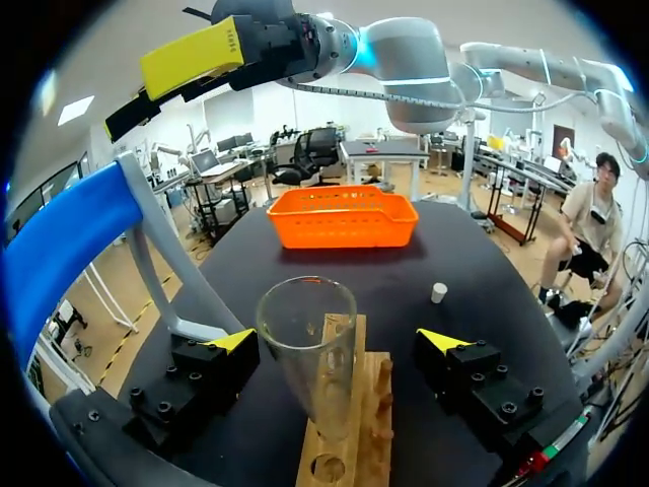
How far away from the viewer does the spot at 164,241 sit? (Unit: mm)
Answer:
159 mm.
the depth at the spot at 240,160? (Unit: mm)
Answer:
2002 mm.
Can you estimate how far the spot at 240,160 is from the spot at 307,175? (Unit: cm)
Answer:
75.9 cm.
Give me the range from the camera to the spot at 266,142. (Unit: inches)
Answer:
185.9 in.
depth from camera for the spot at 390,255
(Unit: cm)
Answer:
40.7 cm.
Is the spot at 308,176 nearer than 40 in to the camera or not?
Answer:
Nope.
